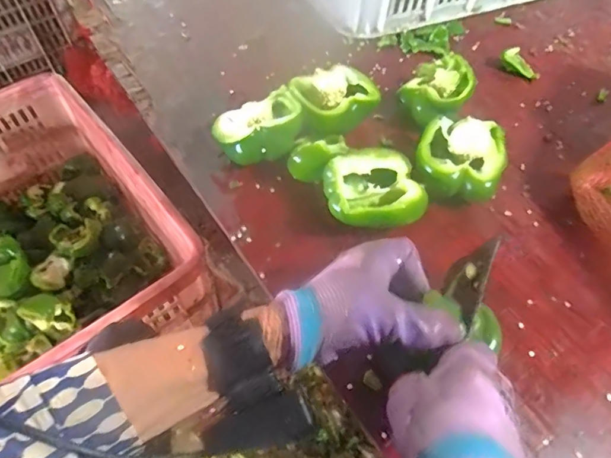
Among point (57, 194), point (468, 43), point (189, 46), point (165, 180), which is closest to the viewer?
point (189, 46)

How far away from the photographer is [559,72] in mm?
651

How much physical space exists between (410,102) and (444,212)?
146 mm

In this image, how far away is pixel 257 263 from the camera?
16.66 inches

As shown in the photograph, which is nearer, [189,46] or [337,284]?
[337,284]

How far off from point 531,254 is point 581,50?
0.450 metres

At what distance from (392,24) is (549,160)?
0.976ft

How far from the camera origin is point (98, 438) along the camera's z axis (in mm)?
250

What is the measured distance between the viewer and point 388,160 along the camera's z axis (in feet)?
1.476

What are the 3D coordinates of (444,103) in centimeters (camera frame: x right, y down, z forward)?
(15.6, -14.1, 51.1)

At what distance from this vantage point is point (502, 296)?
1.318 ft

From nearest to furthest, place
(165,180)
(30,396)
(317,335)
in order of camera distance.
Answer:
(30,396) → (317,335) → (165,180)

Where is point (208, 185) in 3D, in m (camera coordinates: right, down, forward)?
(-0.100, -0.045, 0.468)

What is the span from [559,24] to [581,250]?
1.597 ft

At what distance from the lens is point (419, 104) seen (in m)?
0.522

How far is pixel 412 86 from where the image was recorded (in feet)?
1.746

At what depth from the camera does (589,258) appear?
45.0 cm

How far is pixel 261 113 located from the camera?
47.9 centimetres

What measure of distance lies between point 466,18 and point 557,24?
0.166 meters

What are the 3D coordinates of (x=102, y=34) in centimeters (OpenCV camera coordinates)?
(-28.1, -27.0, 63.1)

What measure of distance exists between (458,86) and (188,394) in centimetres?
44.7

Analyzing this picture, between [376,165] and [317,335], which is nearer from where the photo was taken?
[317,335]

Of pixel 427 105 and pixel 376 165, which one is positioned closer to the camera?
pixel 376 165
